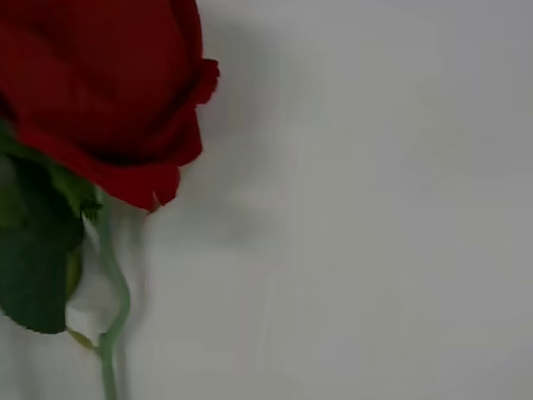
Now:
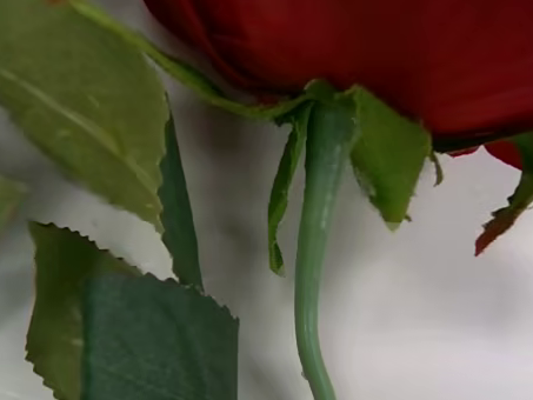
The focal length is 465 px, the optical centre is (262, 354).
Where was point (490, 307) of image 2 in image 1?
[278, 222]
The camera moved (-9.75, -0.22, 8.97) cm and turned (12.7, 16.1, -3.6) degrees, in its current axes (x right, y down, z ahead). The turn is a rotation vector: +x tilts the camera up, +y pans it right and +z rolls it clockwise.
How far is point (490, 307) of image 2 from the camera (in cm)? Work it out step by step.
Same point in image 1: (278, 222)
Lens distortion: small
Corrected for the turn = (278, 222) rotated by (-12.7, -16.1, 3.6) degrees = (151, 324)
Parallax in x = 151 − 490 = -339 px
Pixels from centre = 151 − 262 = -111 px
Depth = (focal length × move right − pixels from centre × move ahead) ÷ parallax = (465 × (-9.75) − (-111) × 8.97) ÷ (-339) = (-4533.75 − (-995.67)) ÷ (-339) = -3538.08 ÷ (-339) = 10.4 cm
